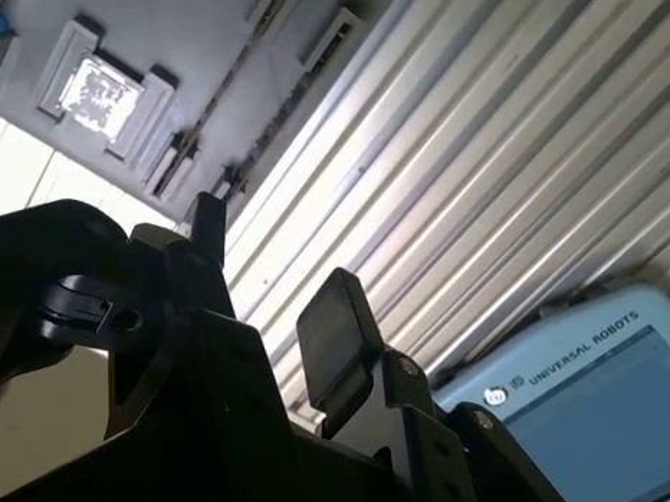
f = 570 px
the square silver processor chip at [101, 95], width
Give it in cm. Round it. Digits only. 4
What's the z-distance of the square silver processor chip at [101, 95] from the camera in cm? Round it. Digits only. 31
